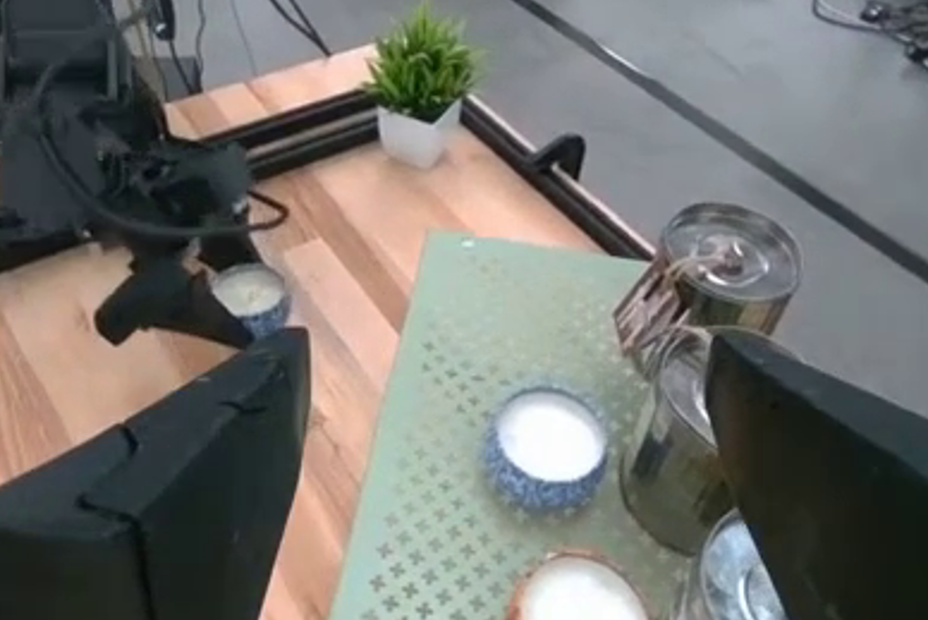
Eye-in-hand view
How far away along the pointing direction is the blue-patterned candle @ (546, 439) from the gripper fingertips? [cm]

23.0

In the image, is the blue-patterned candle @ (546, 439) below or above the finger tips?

below

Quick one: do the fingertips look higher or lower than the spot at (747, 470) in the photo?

higher

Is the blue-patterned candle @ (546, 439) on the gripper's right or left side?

right

